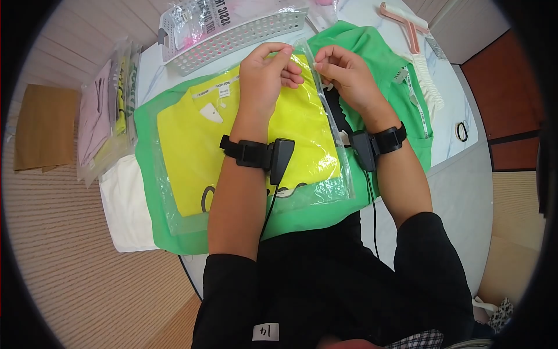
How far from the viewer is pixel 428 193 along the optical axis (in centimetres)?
22.6

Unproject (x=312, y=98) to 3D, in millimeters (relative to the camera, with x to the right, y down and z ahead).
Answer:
(59, -123, 276)

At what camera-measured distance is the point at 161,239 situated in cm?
31.5

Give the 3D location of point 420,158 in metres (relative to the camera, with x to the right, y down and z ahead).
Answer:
(0.295, -0.029, 0.282)

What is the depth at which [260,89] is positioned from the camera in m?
0.213

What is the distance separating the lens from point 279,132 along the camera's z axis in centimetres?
29.8

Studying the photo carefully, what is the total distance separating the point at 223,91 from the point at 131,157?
0.269m

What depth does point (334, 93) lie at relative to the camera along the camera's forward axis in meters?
0.301

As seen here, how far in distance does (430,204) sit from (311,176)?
0.225 meters

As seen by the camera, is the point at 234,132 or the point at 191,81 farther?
the point at 191,81

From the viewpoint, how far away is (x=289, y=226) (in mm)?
304

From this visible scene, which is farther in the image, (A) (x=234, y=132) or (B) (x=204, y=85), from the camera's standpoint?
(B) (x=204, y=85)

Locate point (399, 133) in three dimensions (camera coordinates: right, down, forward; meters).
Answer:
(0.191, -0.061, 0.227)

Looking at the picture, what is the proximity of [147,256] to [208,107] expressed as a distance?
0.999 m

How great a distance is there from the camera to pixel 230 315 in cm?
17.8

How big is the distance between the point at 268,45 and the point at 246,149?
0.155m

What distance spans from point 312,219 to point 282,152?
130 millimetres

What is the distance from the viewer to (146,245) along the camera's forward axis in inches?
12.47

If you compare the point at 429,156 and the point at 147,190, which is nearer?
the point at 429,156

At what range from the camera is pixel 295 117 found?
0.290 m

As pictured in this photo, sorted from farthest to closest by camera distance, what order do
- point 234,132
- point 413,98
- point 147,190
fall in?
point 147,190
point 413,98
point 234,132

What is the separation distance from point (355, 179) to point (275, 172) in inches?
5.49

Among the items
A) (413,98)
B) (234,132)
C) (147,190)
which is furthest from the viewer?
(147,190)
